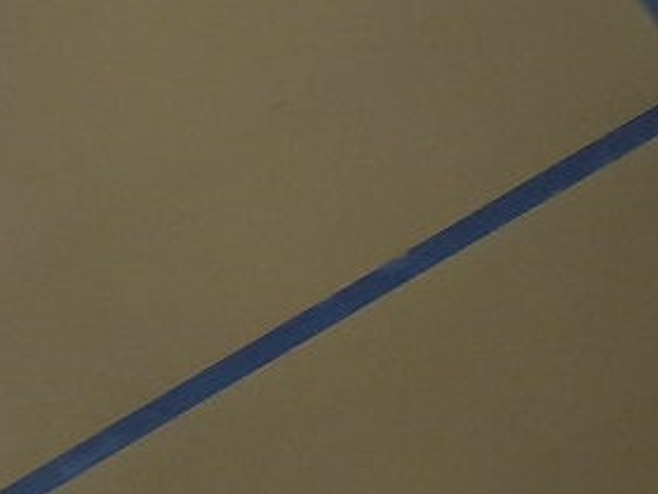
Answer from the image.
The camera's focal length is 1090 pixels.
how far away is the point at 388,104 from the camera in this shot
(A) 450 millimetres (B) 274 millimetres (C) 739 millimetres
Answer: A
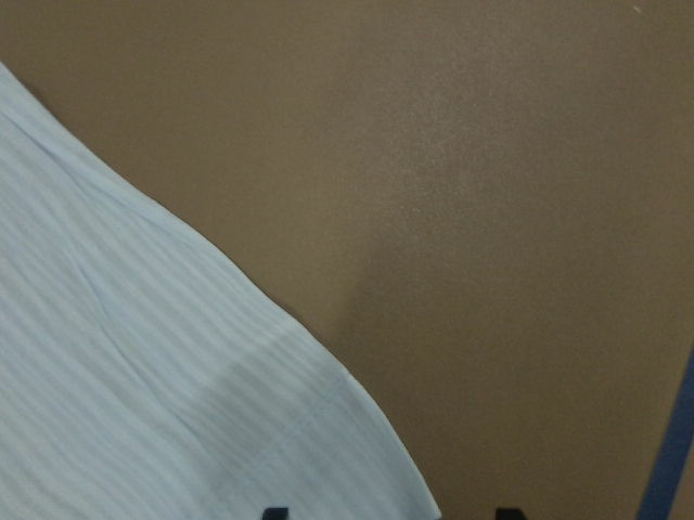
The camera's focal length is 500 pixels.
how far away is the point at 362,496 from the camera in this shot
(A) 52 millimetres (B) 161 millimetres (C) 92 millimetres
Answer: B
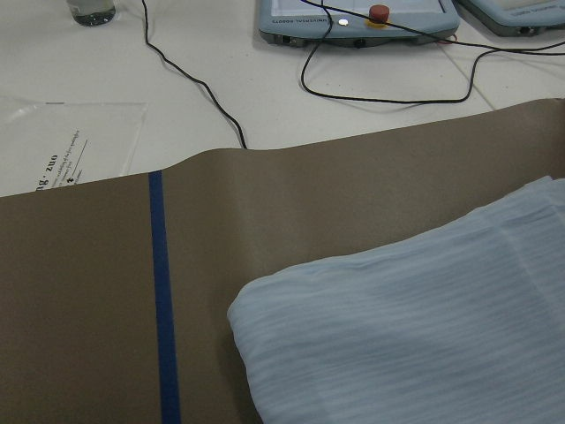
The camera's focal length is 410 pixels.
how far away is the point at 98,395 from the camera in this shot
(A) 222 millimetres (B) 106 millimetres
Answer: A
